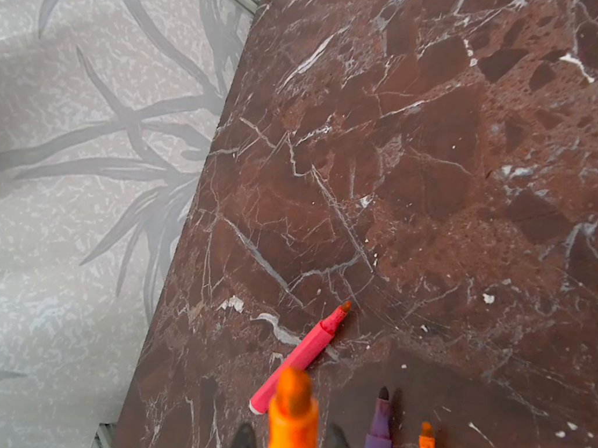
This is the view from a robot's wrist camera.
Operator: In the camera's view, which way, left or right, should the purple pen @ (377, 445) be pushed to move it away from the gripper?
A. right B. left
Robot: A
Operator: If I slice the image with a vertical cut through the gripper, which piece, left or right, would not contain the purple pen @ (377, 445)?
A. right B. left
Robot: B
